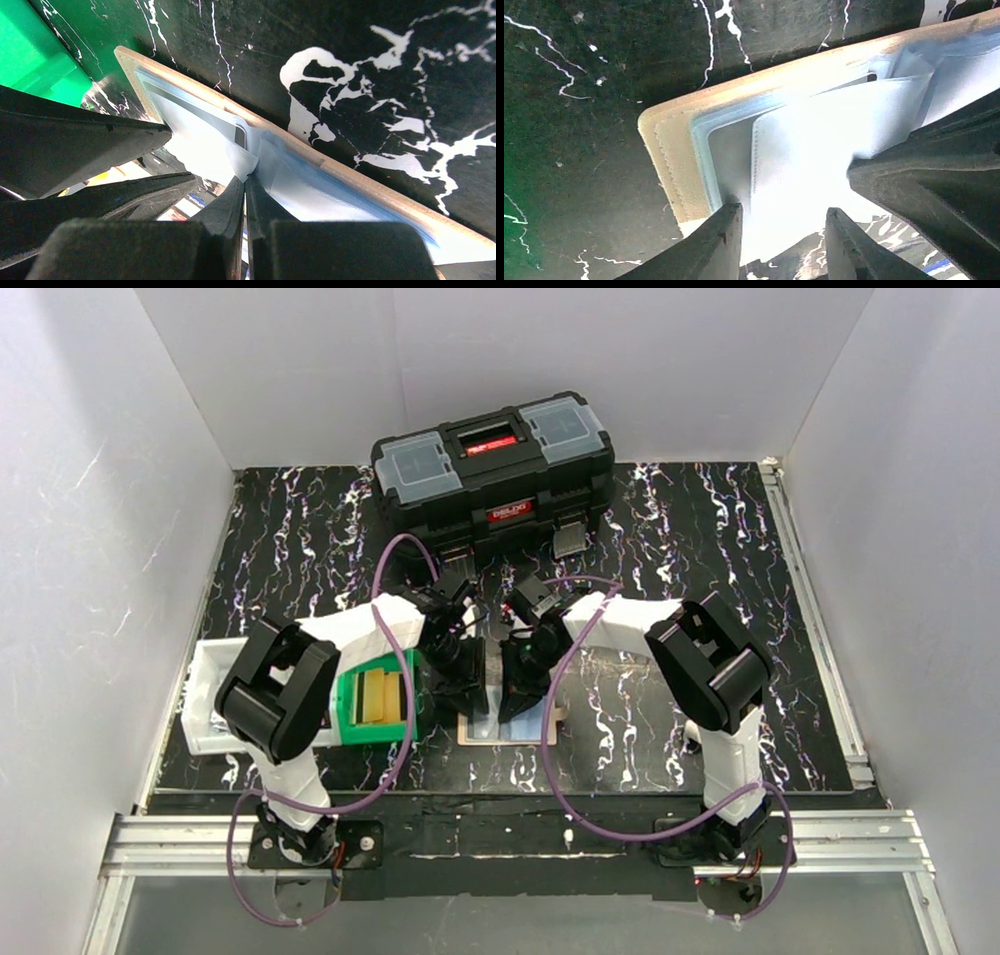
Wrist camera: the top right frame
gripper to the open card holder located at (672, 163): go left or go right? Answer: Left.
